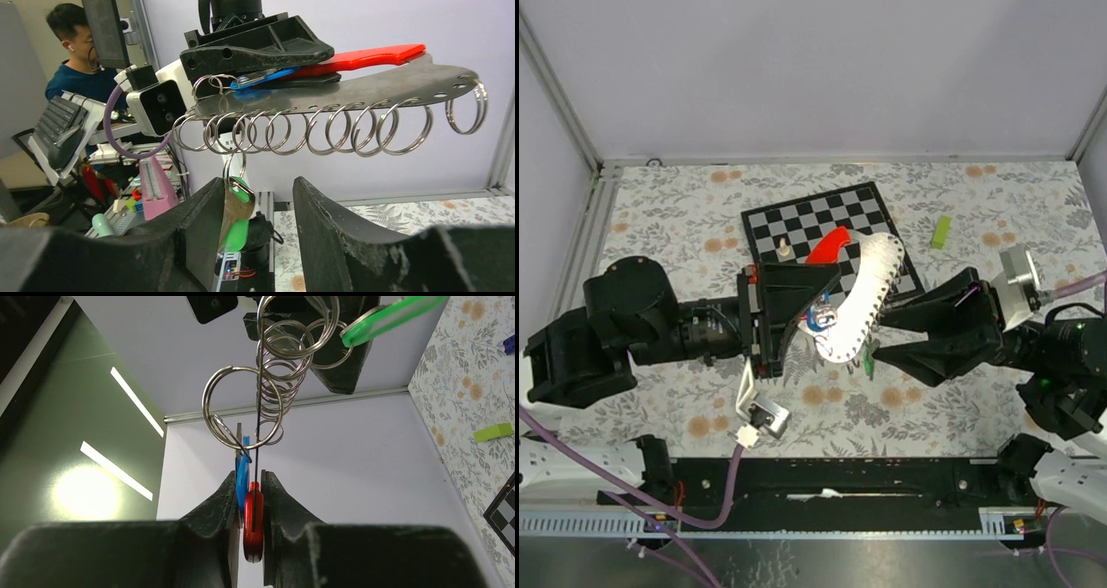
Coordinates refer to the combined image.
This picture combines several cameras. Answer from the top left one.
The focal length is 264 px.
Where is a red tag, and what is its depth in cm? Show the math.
Pixel: (364, 58)
Opposite edges: (302, 67), (425, 52)
Size in pixels = √((425 - 302)² + (67 - 52)²) = 124 px
Physical size ≈ 6.9 cm
Depth = focal length · physical size / size in pixels = 264 · 6.9 / 124 = 14.7 cm
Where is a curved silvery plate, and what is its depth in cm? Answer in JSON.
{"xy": [346, 91], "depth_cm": 12.6}
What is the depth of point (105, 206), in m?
2.205
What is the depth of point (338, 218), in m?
0.086
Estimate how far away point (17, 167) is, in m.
2.429
